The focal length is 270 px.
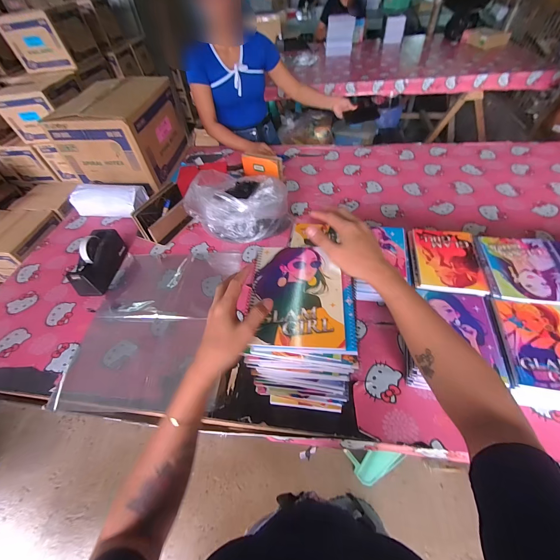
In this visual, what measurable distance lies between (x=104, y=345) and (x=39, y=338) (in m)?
0.208

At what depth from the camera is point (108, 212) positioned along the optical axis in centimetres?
106.9

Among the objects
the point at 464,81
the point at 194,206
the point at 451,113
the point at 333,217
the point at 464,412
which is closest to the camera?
the point at 464,412

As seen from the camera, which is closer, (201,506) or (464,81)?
(201,506)

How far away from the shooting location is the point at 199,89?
123.7 centimetres

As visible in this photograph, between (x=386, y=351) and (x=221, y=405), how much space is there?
0.398 meters

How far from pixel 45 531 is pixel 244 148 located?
77.94 inches

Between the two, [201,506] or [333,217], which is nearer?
[333,217]

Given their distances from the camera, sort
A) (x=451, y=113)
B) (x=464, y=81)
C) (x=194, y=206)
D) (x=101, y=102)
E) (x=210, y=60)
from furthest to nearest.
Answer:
(x=451, y=113)
(x=464, y=81)
(x=210, y=60)
(x=101, y=102)
(x=194, y=206)

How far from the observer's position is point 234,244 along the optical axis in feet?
3.010

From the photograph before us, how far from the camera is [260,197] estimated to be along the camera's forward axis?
2.762 feet

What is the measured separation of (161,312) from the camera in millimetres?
768

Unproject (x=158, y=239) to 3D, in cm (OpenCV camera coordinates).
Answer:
(-42.2, -14.0, 95.7)

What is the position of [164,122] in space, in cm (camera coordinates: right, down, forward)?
(-49.6, -67.7, 118.4)

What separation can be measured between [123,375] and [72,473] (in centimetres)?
112.0

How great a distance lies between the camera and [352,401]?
584 millimetres

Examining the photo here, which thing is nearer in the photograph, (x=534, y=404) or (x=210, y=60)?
(x=534, y=404)

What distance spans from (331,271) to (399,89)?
2.152m

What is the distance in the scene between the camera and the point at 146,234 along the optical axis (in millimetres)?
947

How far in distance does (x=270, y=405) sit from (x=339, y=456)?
95.4cm

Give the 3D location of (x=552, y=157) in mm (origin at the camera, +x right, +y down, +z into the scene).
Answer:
(1134, -510, 1144)

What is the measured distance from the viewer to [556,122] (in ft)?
5.649

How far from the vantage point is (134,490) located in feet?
1.077
